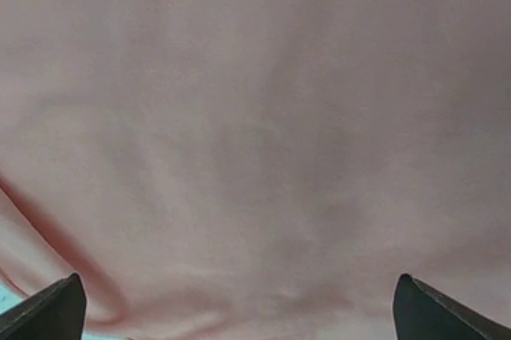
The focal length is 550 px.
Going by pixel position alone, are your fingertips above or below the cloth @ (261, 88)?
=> below
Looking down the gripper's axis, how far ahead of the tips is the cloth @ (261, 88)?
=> around 6.9 centimetres
